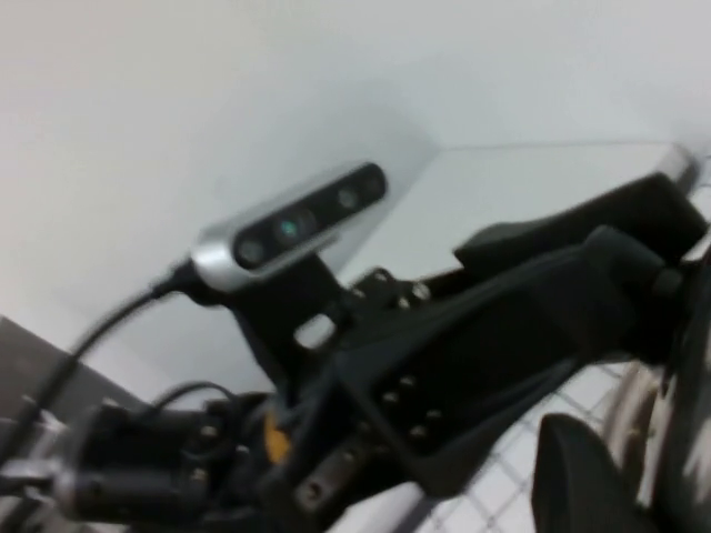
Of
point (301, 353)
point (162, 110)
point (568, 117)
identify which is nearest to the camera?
point (301, 353)

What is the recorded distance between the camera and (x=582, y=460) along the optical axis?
3.79 inches

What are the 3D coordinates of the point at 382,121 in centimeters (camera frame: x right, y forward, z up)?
(4.6, 106.7, 25.3)

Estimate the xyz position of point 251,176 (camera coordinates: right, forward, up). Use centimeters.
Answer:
(-16.1, 106.5, 16.7)

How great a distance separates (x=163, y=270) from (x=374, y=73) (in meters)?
0.46

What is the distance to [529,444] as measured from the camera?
58.9 cm

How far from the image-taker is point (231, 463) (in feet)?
1.02

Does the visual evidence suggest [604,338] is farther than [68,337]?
No

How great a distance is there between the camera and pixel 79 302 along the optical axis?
3.508 ft

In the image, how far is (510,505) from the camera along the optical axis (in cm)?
56.2

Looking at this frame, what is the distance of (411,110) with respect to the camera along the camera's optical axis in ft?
3.58

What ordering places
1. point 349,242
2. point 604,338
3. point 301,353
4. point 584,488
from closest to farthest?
1. point 584,488
2. point 604,338
3. point 301,353
4. point 349,242

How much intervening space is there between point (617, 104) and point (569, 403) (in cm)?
33.6

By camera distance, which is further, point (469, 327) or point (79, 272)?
point (79, 272)

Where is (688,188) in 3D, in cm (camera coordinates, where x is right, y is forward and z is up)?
(33.7, 68.5, 9.4)

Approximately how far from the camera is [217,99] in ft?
3.32

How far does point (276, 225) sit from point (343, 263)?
38.14 inches

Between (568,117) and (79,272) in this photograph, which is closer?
(568,117)

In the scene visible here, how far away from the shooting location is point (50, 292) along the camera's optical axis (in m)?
1.05

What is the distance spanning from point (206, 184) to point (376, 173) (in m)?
0.82

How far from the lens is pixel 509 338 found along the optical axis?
0.587 ft

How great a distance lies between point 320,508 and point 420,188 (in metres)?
1.02

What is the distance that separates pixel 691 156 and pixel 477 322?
0.61 meters
